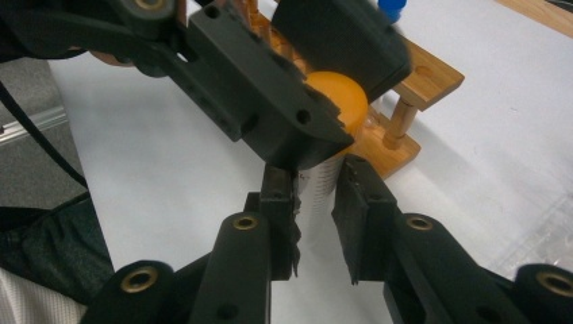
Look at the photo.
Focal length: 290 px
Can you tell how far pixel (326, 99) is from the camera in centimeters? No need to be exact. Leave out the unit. 6
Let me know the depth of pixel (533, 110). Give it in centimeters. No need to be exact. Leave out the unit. 27
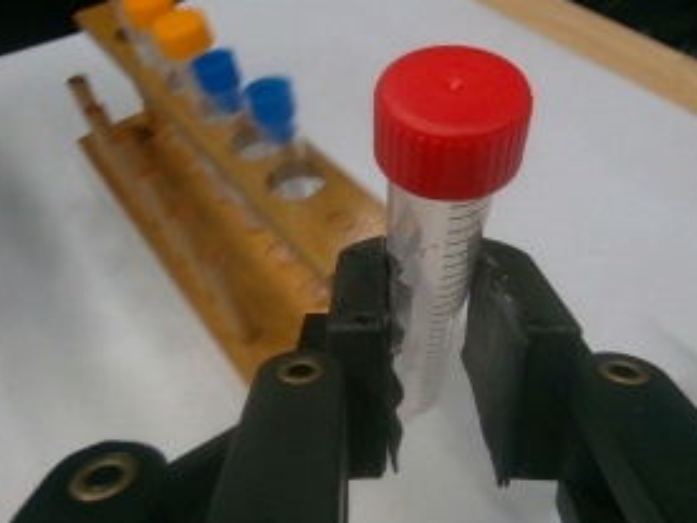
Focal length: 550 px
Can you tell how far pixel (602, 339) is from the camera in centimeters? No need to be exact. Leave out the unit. 25
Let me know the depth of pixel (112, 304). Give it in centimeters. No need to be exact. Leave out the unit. 29
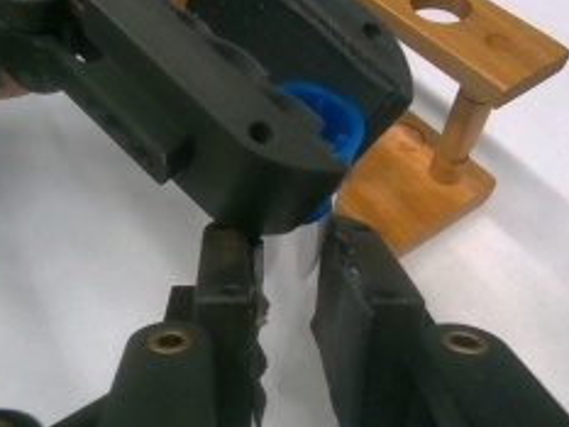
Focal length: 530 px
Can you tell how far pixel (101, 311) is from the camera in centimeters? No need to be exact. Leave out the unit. 22
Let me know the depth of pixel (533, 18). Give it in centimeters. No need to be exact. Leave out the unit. 35
